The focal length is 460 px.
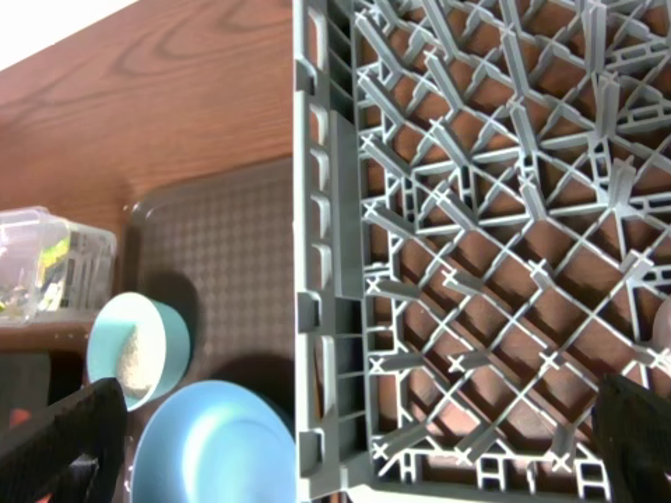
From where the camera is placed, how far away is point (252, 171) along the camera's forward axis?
49.7 centimetres

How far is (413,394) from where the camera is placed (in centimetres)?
36.8

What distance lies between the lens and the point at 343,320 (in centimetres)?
36.7

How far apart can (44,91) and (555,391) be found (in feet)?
2.772

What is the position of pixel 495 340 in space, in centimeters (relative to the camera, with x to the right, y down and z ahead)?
(12.1, 6.7, 33.6)

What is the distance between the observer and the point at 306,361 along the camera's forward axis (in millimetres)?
317

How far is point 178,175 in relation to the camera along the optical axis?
56.1cm

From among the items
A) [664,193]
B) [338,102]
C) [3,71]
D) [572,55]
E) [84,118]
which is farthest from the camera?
[3,71]

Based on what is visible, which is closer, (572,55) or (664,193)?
(664,193)

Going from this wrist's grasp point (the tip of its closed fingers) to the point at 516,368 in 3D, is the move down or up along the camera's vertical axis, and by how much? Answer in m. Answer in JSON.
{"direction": "down", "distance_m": 0.053}

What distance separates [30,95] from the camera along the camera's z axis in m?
0.774

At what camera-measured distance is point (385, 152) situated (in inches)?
13.45

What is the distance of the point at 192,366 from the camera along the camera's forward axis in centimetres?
49.4

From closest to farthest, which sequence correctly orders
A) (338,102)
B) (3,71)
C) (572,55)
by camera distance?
(572,55)
(338,102)
(3,71)

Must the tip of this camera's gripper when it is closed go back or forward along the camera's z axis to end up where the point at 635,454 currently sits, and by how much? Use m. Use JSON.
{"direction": "back", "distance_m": 0.019}

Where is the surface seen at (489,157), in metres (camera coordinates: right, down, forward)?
(0.125, -0.076, 0.358)

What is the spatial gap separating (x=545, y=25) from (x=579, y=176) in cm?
13.7

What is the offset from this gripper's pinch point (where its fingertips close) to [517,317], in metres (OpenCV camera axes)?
(0.129, 0.015, 0.233)

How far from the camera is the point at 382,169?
0.412m

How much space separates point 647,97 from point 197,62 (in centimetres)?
49.7

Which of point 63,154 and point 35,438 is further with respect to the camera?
point 63,154

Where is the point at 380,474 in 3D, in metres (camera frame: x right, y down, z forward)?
(0.037, 0.178, 0.360)

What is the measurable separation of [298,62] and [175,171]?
26.6cm

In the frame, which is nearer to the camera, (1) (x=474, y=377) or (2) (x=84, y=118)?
(1) (x=474, y=377)

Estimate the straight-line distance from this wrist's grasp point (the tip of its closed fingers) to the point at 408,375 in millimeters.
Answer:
289

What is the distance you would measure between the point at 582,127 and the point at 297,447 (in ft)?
1.017

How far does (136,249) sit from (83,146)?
216 mm
